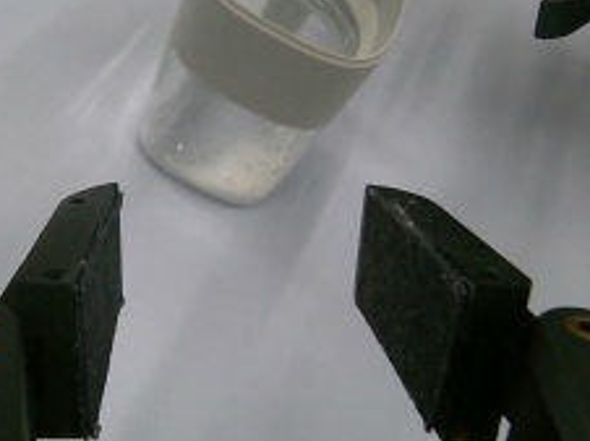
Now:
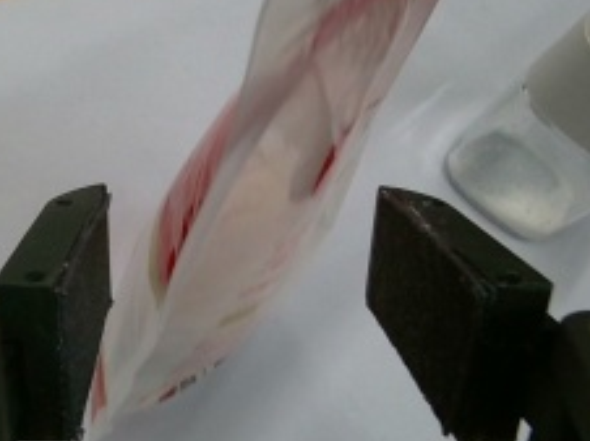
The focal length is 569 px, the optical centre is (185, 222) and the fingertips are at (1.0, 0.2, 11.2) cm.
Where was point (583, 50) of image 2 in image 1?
[210, 1]
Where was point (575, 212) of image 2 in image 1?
[274, 171]
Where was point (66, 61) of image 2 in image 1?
out of view
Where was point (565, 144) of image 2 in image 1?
[233, 106]
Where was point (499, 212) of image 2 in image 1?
[202, 182]
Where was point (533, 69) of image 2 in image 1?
[175, 24]
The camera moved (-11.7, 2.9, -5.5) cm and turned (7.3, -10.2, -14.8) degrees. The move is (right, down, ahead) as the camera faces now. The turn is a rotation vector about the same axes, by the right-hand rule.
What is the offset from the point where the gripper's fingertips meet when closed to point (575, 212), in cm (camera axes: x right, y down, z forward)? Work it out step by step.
Same point in image 1: (274, 171)
Lens distortion: small
With the camera's turn undone = (274, 171) rotated by (-7.3, 10.2, 14.8) degrees = (382, 281)
Disparity in x = 382 − 575 = -193 px
Pixels from centre = 382 − 185 = 197 px
Depth = (focal length × move right − pixels from centre × move ahead) / disparity = (569 × (-11.7) − 197 × (-5.5)) / (-193) = (-6657.3 − (-1083.5)) / (-193) = -5573.8 / (-193) = 28.9 cm
Right of the camera ≈ 20.0 cm
Down from the camera ≈ -0.5 cm
From the fingertips = (right, down, depth) − fingertips = (20.0, -0.5, 28.9) − (1.0, 0.2, 11.2) = (19.0, -0.7, 17.7) cm
Would closing now pinch that exact spot? no
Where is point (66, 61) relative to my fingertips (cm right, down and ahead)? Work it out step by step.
Same point in image 1: out of view, so can't triangulate
Depth by eye ≈ 30.0 cm
Right of the camera = (x − centre x) × depth / focal length = (66 − 185) × 30.0 / 569 = -6.3 cm
Down from the camera = (y − centre y) × depth / focal length = (61 − 222) × 30.0 / 569 = -8.5 cm
From the fingertips = (right, down, depth) − fingertips = (-6.3, -8.5, 30.0) − (1.0, 0.2, 11.2) = (-7.3, -8.7, 18.8) cm
Would closing now pinch that exact spot? no
